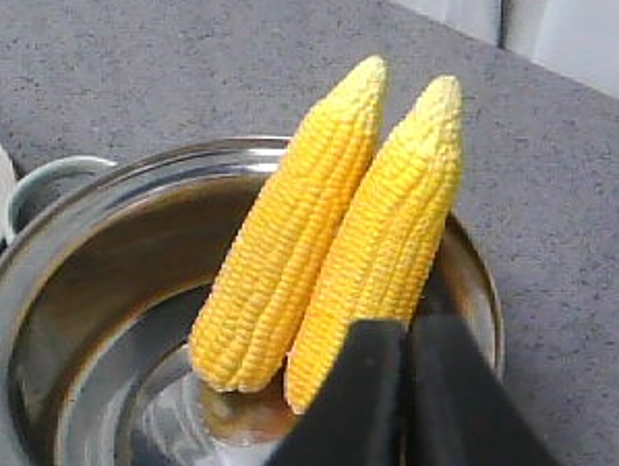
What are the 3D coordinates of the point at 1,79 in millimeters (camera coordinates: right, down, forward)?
(-228, -115, 786)

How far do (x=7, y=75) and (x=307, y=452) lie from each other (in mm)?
750

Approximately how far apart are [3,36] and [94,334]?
1.232ft

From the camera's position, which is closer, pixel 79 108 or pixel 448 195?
pixel 448 195

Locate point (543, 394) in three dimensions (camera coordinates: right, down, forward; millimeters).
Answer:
(137, 95, 601)

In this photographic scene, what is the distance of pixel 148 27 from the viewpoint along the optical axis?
829 mm

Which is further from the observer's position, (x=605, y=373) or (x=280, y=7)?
(x=280, y=7)

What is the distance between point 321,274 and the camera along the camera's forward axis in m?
0.496

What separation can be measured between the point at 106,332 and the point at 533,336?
25.4 cm

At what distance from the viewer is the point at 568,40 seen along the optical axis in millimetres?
762

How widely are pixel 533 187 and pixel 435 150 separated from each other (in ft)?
0.893

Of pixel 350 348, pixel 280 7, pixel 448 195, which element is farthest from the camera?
pixel 280 7

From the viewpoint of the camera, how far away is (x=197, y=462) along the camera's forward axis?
1.724 feet

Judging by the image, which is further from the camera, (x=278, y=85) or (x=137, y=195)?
(x=278, y=85)

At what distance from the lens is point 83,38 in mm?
819

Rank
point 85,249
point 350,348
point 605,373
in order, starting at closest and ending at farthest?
1. point 350,348
2. point 85,249
3. point 605,373

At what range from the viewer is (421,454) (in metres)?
0.096

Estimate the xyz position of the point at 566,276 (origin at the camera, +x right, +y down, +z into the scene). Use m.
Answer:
(0.167, 0.029, 0.659)

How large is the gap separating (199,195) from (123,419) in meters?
0.117

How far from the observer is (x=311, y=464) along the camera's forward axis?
86 millimetres

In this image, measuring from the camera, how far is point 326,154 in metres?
0.487

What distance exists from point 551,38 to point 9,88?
41.0 cm

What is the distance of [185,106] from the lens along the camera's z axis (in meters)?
0.766
